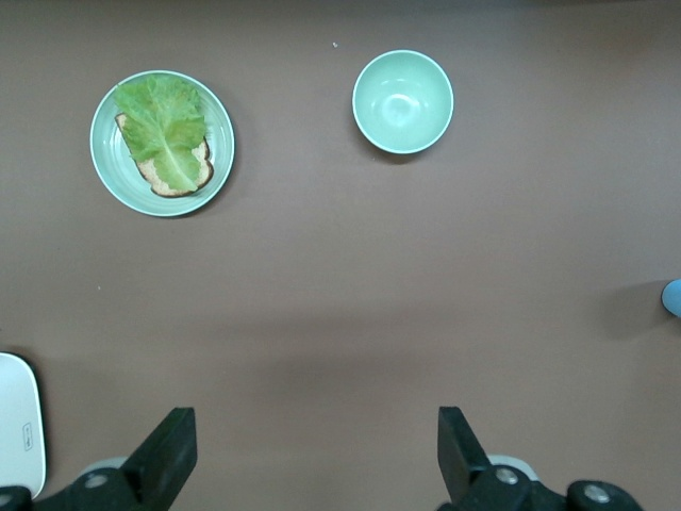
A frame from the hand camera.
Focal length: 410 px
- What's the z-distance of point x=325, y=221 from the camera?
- 609 mm
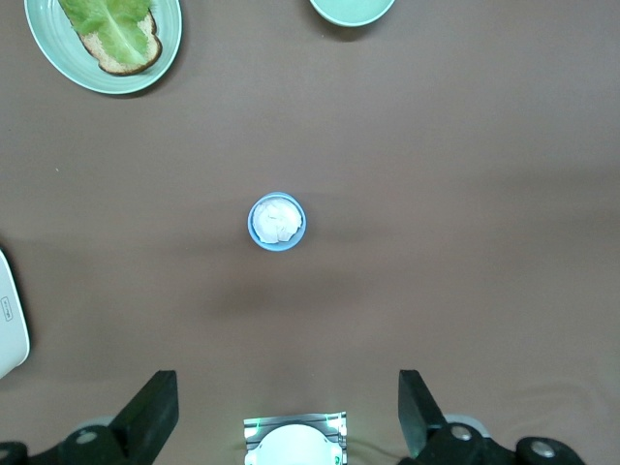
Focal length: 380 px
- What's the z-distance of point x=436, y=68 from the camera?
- 576 mm
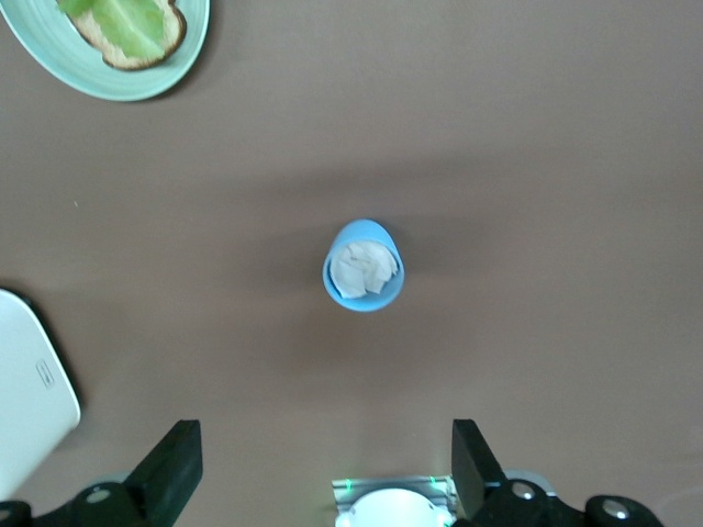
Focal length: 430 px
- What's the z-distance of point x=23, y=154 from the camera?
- 473 mm
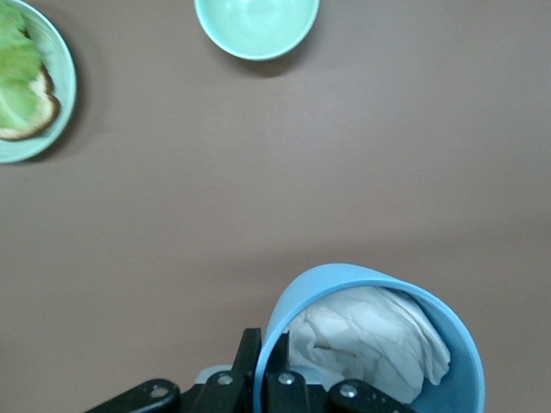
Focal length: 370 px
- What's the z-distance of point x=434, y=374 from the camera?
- 144 mm
